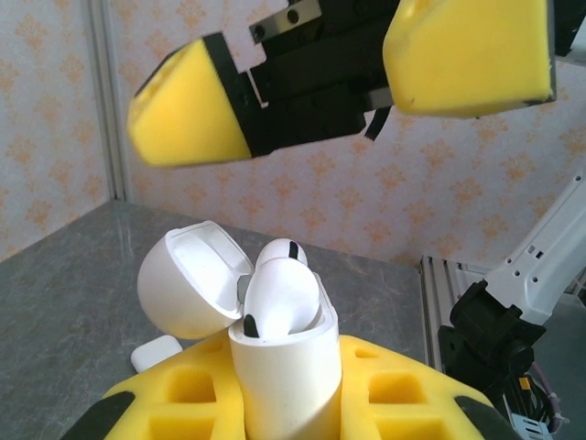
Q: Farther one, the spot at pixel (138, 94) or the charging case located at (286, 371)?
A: The spot at pixel (138, 94).
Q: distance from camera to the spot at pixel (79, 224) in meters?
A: About 0.73 m.
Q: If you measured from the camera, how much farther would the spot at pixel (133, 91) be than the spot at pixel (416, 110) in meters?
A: About 0.69 m.
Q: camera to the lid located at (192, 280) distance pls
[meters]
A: About 0.06 m.
